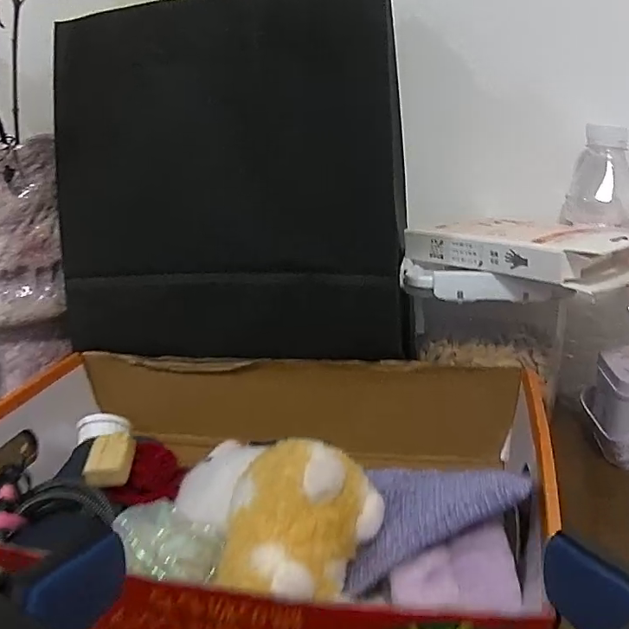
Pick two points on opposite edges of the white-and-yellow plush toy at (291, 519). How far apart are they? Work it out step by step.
Real span ~ 6.1 cm
Edges: (232, 505), (369, 539)
Apparent span = sqrt((369 - 232)**2 + (539 - 505)**2) = 141 px
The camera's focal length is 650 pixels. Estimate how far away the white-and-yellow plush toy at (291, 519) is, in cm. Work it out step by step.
Distance = focal length * real span / apparent span = 650 * 6.1 / 141 = 28.1 cm
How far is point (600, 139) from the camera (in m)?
0.420
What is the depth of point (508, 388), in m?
0.396
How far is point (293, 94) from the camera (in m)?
0.372
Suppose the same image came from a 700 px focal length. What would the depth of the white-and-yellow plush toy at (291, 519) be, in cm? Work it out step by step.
Distance = focal length * real span / apparent span = 700 * 6.1 / 141 = 30.3 cm
